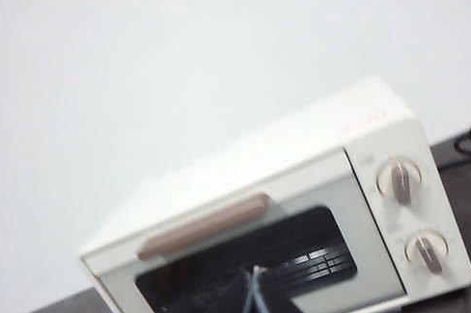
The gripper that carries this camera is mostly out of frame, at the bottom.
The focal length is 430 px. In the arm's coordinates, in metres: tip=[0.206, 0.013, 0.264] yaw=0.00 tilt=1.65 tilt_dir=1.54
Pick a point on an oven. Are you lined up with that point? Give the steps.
Oven: at (278, 226)
Spot straight below the gripper: below the picture
Offset right in the picture ≈ -0.012 m
Offset up in the picture ≈ 0.282 m
Picture right, in the arm's axes = (cos(yaw), sin(yaw)) = (cos(0.00), sin(0.00)) = (1.000, 0.000)
Picture up, in the arm's axes = (-sin(yaw), cos(yaw)) = (0.000, 1.000)
Move = offset right × picture right + offset up × picture up = -0.012 × (1.000, 0.000) + 0.282 × (0.000, 1.000) = (-0.012, 0.282) m
New position = tip + move = (0.206, 0.013) + (-0.012, 0.282) = (0.194, 0.295) m
Distance to move = √((-0.012)² + 0.282²) = 0.282 m
Lined up (within 0.02 m)? 0.282 ≥ 0.02, so no
